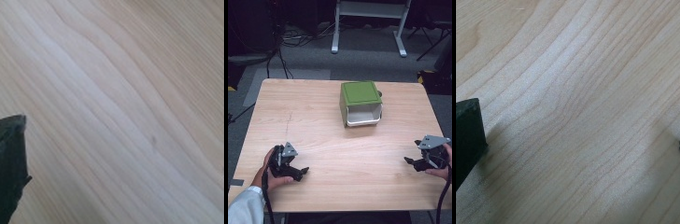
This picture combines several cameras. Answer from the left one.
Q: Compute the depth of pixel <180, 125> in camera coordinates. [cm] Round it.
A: 19 cm
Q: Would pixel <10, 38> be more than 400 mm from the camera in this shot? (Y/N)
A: N
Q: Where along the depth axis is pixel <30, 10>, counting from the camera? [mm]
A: 191 mm
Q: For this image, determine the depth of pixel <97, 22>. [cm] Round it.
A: 20 cm
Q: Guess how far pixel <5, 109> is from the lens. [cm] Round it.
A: 16 cm
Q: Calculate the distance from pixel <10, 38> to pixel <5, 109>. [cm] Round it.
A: 5 cm
